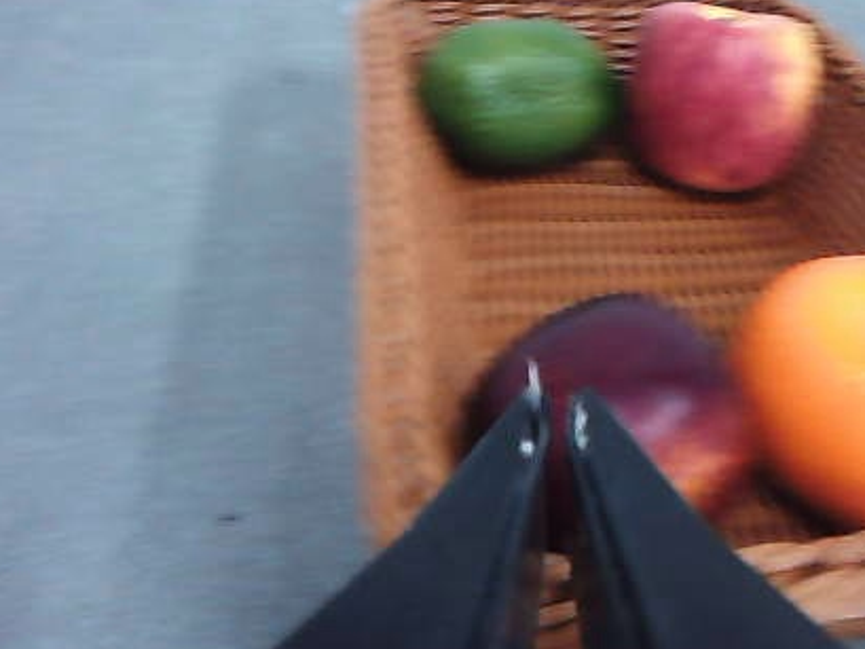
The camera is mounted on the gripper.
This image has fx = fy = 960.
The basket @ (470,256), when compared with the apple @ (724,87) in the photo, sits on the left.
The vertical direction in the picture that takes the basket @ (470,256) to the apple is up.
